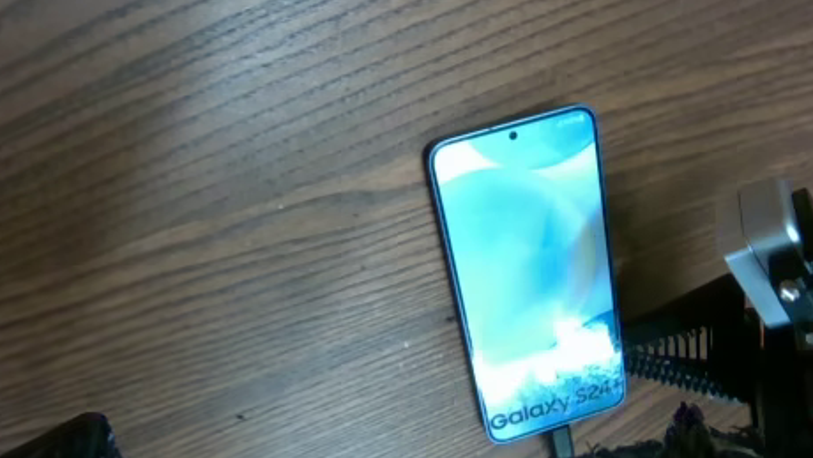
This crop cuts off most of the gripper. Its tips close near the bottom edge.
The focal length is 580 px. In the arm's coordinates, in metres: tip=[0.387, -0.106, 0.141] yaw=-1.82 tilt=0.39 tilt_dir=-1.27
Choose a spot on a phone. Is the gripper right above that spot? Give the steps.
Phone: at (516, 170)
Where the gripper would land: (272, 238)
Error right in the picture ≈ 0.105 m
Error up in the picture ≈ 0.025 m
Picture right, in the arm's axes = (cos(yaw), sin(yaw)) = (cos(-1.82), sin(-1.82)) = (-0.247, -0.969)
Picture up, in the arm's axes = (-sin(yaw), cos(yaw)) = (0.969, -0.247)
Move = error right × picture right + error up × picture up = 0.105 × (-0.247, -0.969) + 0.025 × (0.969, -0.247) = (-0.002, -0.108) m
Goal = tip + move = (0.387, -0.106) + (-0.002, -0.108) = (0.385, -0.214) m
Distance to move = √((-0.002)² + (-0.108)²) = 0.108 m
Lined up (within 0.02 m)? 0.108 ≥ 0.02, so no
